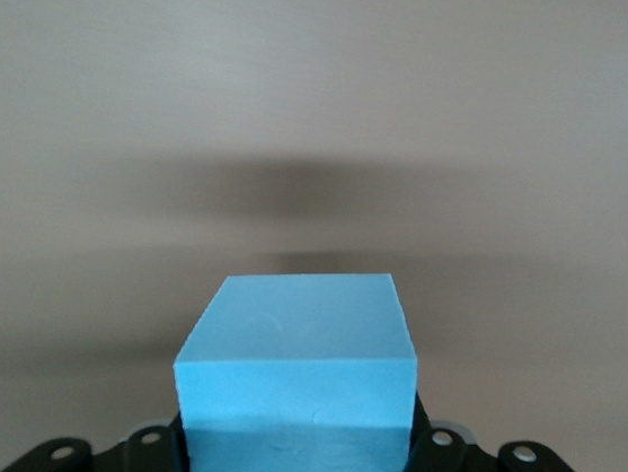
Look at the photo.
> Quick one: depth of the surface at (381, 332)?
~4.7 inches.
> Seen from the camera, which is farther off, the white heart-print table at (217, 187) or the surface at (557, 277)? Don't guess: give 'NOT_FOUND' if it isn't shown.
NOT_FOUND
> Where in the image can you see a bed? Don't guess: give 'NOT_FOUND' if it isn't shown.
NOT_FOUND
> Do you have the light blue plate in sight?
No.
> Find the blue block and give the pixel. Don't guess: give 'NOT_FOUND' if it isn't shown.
(297, 376)
